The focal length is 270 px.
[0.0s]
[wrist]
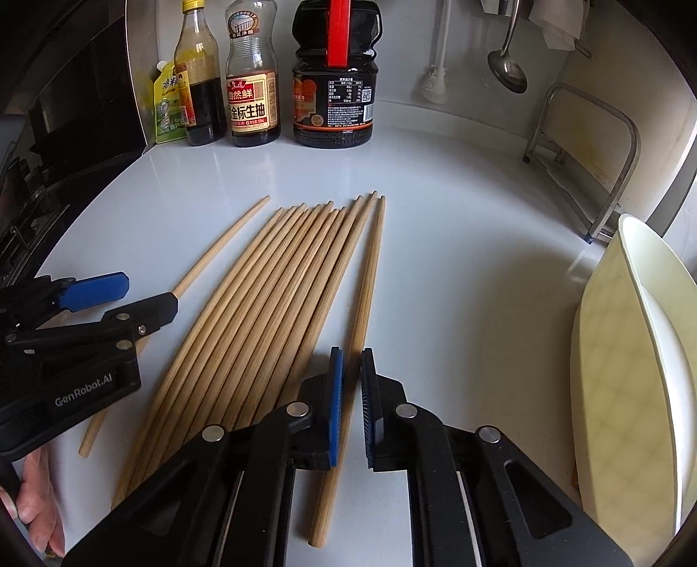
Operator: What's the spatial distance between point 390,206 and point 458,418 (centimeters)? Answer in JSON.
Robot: {"value_cm": 16.7}
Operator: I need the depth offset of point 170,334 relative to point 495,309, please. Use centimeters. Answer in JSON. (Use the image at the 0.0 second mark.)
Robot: {"value_cm": -2.3}
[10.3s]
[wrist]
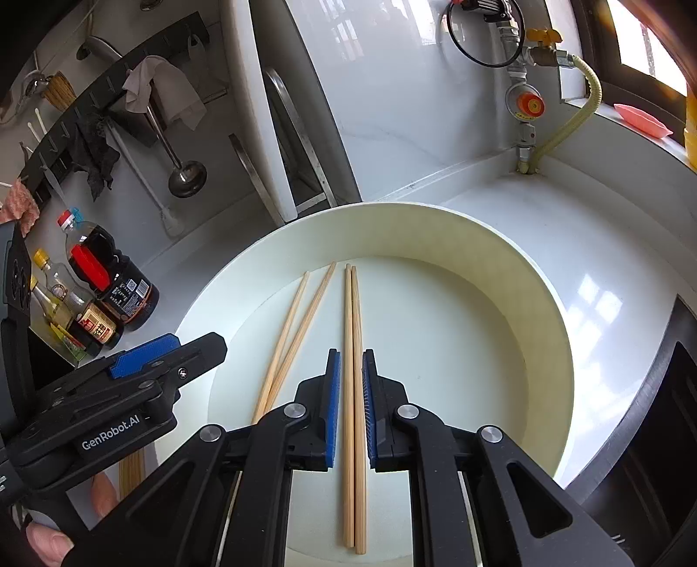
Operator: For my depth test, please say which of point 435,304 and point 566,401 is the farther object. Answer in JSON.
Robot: {"value": "point 435,304"}
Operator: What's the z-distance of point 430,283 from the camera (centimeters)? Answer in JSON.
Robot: {"value_cm": 22.3}
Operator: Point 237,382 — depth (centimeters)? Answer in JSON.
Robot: {"value_cm": 21.5}
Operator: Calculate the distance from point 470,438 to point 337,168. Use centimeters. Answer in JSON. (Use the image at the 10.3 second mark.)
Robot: {"value_cm": 28.9}
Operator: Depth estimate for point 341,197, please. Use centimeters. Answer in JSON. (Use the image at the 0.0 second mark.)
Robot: {"value_cm": 21.5}
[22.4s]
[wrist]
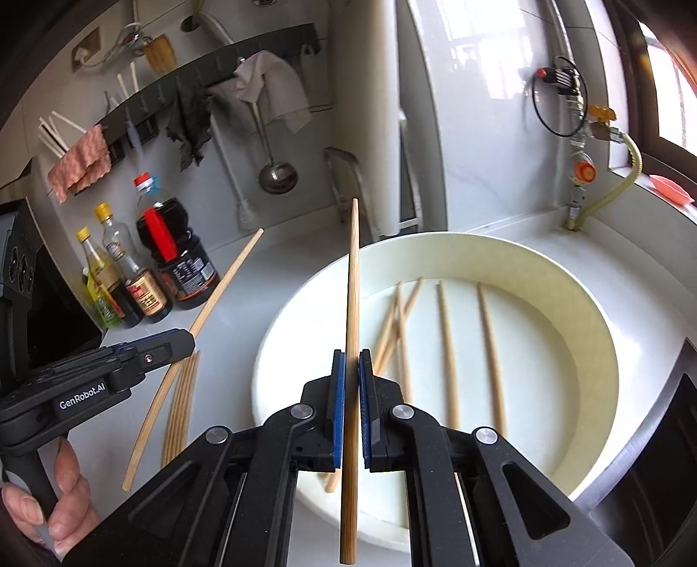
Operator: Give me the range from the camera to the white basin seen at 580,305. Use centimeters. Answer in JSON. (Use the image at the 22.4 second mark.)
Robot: {"value_cm": 17.2}
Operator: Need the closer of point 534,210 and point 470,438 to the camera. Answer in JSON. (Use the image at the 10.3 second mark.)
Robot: {"value": "point 470,438"}
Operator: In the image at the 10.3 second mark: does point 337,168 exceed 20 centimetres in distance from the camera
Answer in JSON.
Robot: {"value": true}
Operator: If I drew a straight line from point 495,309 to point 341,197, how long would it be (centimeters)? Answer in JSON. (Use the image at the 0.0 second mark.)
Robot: {"value_cm": 14.8}
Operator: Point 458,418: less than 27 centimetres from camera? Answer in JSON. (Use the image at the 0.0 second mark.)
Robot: {"value": true}
